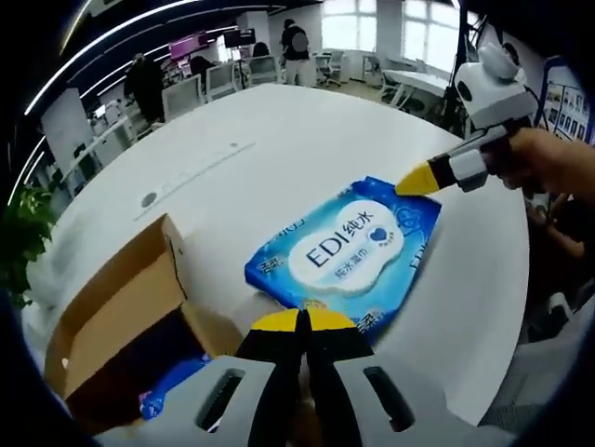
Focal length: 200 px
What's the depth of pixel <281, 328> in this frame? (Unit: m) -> Roughly 0.082 m from the viewpoint.
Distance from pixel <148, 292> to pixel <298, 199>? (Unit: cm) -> About 22.7 cm.
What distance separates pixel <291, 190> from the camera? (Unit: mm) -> 271 mm or so.
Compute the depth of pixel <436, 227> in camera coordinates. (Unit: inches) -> The depth is 8.5 in.
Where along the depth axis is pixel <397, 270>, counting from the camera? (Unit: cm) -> I'd say 15.1 cm.
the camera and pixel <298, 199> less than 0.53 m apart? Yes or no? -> yes
